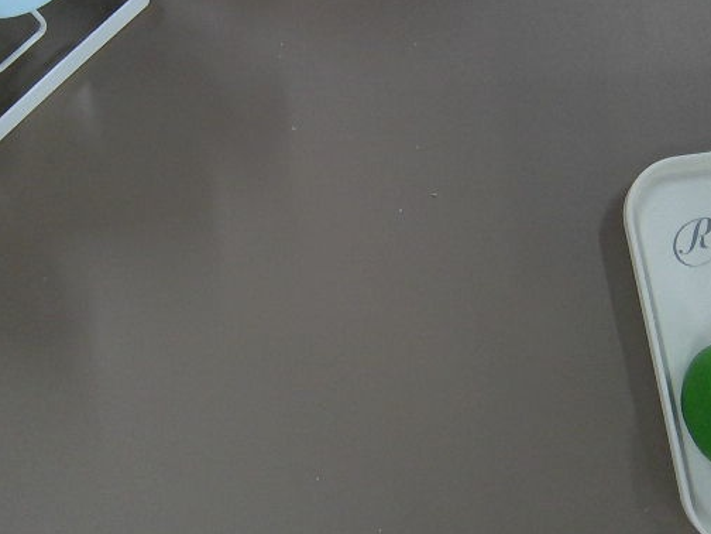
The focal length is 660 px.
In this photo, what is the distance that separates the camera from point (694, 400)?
34.7 centimetres

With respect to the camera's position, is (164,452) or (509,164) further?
(509,164)

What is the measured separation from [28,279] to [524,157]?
290 mm

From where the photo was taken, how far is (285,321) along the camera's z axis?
366 mm

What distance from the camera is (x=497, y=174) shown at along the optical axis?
0.385m

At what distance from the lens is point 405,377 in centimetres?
36.4

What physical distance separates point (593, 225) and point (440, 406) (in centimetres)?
13.6

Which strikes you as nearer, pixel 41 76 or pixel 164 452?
pixel 164 452

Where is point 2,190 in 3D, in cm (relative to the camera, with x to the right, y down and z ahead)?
(-20.1, -4.4, 36.9)

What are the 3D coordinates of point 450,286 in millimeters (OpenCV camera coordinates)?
(54, 11, 373)

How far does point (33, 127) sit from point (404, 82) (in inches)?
8.52

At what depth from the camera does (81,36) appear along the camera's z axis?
38.1 centimetres

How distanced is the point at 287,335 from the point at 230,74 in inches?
6.15

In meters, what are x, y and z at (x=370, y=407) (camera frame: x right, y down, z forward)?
(0.008, 0.078, 0.361)

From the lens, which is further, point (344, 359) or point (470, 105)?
point (470, 105)

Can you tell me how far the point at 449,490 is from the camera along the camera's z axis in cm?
35.6

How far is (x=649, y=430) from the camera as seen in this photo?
1.201 feet

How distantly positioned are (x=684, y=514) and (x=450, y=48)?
0.969 feet

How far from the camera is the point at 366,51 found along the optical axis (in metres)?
0.393

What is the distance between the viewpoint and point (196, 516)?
347mm

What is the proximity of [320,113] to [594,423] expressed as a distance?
0.767 feet
